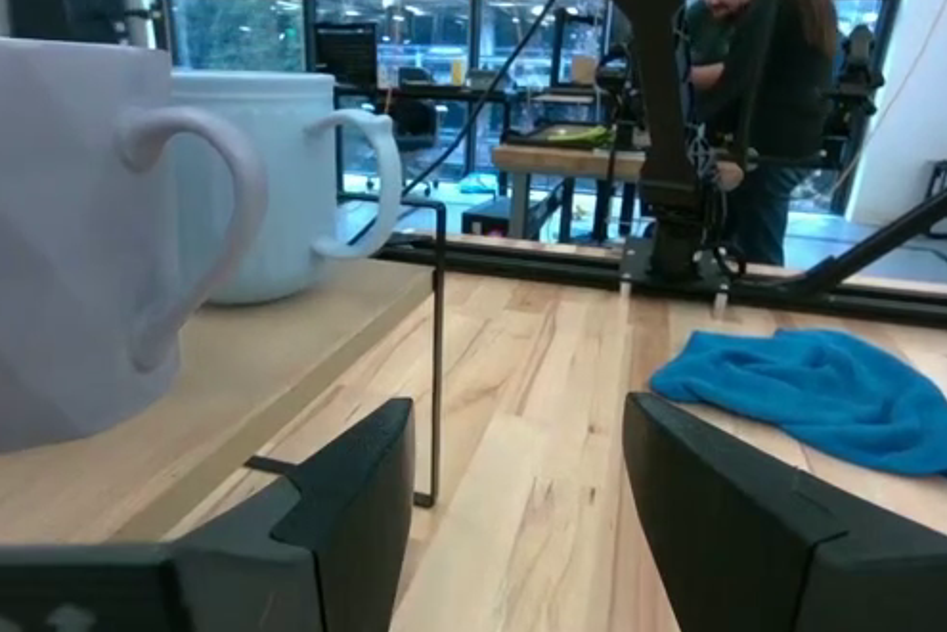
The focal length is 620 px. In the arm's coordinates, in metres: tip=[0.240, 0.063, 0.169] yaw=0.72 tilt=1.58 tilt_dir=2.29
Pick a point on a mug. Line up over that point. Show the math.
Mug: pixel (18, 299)
Where the gripper would land: below the image
Offset right in the image ≈ -0.114 m
Offset up in the image ≈ 0.040 m
Image right, in the arm's axes = (cos(yaw), sin(yaw)) = (cos(0.72), sin(0.72)) = (0.752, 0.659)
Image up, in the arm's axes = (-sin(yaw), cos(yaw)) = (-0.659, 0.752)
Move = offset right × image right + offset up × image up = -0.114 × (0.752, 0.659) + 0.040 × (-0.659, 0.752) = (-0.112, -0.045) m
Target = tip + move = (0.240, 0.063) + (-0.112, -0.045) = (0.128, 0.018) m
Length of the move = √((-0.112)² + (-0.045)²) = 0.121 m
Lined up before moving (within 0.02 m)? 0.121 ≥ 0.02, so no
